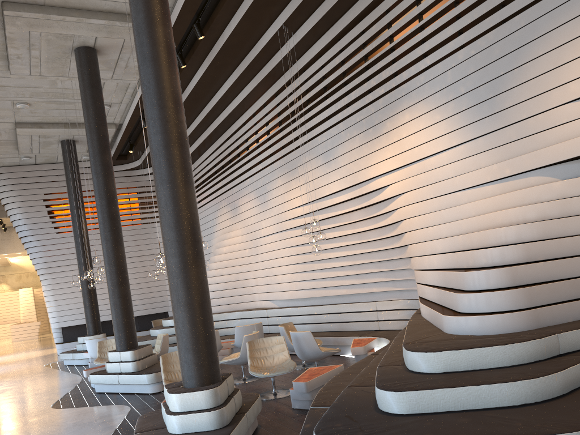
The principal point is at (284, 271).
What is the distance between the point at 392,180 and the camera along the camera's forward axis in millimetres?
7140

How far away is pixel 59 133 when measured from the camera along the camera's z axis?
12.9 m

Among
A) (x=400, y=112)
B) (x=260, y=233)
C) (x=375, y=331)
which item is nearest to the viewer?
(x=400, y=112)

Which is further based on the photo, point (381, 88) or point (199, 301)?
point (381, 88)

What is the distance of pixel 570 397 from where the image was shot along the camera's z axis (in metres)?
3.36

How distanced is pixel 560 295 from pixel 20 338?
28.1m

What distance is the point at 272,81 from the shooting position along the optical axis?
32.2 ft

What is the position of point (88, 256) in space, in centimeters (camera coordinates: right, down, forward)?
(-529, -41, 1346)

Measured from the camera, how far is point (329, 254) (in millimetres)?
9369

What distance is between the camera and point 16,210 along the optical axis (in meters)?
15.8

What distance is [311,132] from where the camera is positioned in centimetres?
887

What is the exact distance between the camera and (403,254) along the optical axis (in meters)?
7.70

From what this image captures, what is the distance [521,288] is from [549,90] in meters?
2.17

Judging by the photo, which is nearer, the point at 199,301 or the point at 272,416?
the point at 199,301

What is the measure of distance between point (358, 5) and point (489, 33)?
8.16ft

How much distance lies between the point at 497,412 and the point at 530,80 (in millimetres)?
3577

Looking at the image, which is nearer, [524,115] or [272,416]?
[524,115]

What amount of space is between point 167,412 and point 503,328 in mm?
3031

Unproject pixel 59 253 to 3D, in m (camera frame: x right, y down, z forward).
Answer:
(-7.28, -0.58, 16.16)

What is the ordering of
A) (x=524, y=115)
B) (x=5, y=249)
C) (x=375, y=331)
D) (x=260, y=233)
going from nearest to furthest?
(x=524, y=115), (x=375, y=331), (x=260, y=233), (x=5, y=249)

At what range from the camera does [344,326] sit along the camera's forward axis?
9.55m

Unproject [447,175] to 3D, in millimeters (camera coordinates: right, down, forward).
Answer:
(2024, -1191, 6182)

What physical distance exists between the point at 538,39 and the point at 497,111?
770mm
